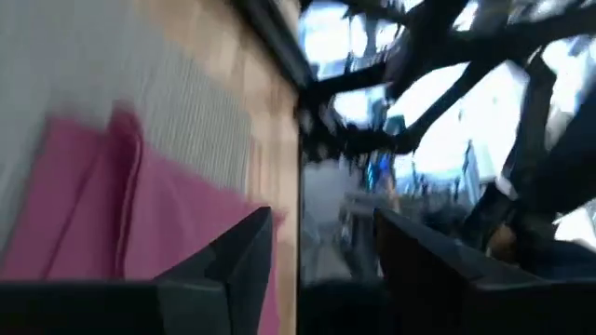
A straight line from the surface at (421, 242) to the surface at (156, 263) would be 6.1 in long.
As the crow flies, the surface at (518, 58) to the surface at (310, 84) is 9.7 in.
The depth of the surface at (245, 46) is 11.7 in.
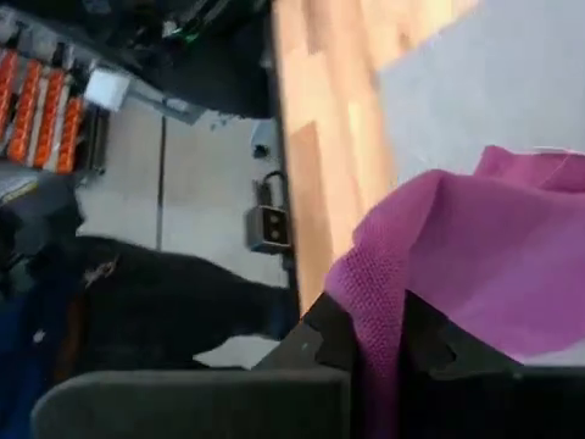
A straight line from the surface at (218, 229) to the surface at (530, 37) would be 67.5 in long.
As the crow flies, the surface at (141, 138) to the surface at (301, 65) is 105.8 in.
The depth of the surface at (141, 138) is 116.3 in.
